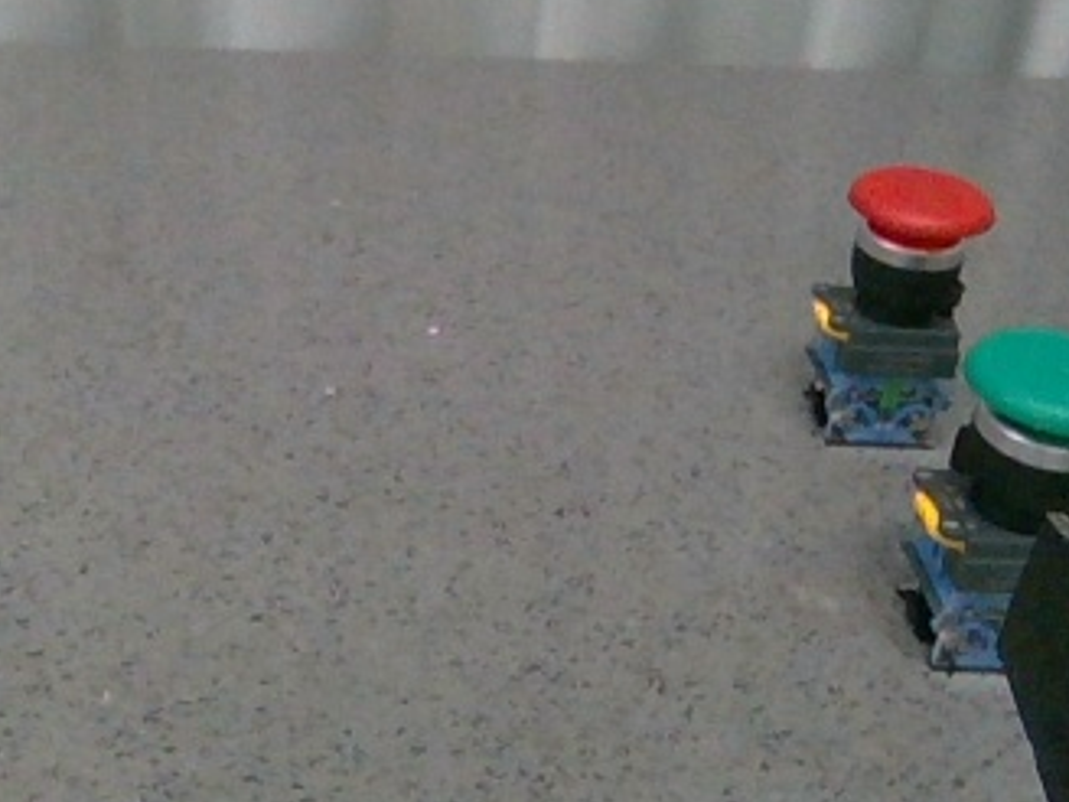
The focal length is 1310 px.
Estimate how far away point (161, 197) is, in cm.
52.8
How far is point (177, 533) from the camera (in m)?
0.342
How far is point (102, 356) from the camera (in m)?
0.420
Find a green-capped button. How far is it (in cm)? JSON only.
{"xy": [1060, 386], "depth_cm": 27.1}
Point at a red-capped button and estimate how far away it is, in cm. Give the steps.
Position in the image: (917, 207)
Edge pixels: (858, 208), (992, 208)
Apparent size = 992 − 858 = 134 px
Real size ≈ 3.6 cm
Distance from the camera = focal length × real size / apparent size = 1310 × 3.6 / 134 = 35.2 cm
